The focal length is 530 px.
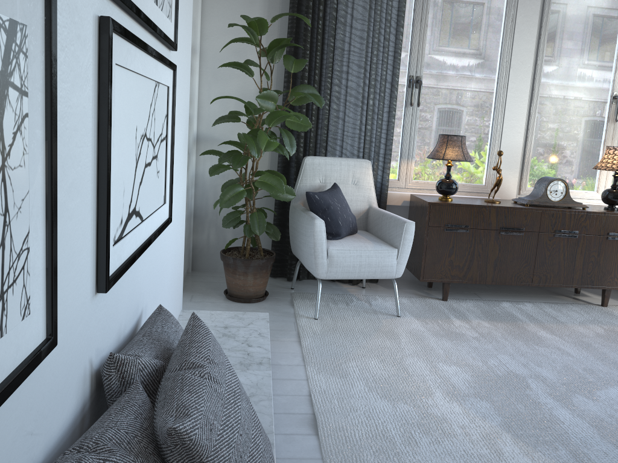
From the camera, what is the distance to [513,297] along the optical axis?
3454 millimetres

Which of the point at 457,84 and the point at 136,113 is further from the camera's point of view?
the point at 457,84

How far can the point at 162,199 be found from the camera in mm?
1636

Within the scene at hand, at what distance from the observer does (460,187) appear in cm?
363

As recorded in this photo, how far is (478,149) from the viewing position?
362cm

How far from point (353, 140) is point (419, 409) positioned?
1.83 meters

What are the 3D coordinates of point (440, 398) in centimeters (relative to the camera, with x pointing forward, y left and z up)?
(203, -50, -72)

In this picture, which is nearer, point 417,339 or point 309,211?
point 417,339

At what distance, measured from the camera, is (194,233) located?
352 centimetres

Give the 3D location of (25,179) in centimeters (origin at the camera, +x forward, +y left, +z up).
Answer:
(66, 35, 4)

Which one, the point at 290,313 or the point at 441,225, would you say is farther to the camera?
the point at 441,225

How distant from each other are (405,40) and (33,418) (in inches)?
126

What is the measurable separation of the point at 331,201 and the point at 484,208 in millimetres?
936

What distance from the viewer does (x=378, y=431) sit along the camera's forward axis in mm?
1770

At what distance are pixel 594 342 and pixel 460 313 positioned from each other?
68 cm

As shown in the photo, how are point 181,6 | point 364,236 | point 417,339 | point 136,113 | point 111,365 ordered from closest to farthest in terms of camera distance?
point 111,365 < point 136,113 < point 181,6 < point 417,339 < point 364,236

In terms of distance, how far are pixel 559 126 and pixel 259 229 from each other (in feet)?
7.35

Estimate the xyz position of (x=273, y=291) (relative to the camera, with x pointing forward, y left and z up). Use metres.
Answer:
(3.23, 0.22, -0.49)

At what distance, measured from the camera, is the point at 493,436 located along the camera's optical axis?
70.8 inches

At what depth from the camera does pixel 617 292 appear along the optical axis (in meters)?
3.75

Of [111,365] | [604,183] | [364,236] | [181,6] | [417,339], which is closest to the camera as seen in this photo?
[111,365]

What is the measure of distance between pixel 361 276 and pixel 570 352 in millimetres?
1066

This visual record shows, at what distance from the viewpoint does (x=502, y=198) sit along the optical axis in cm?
367
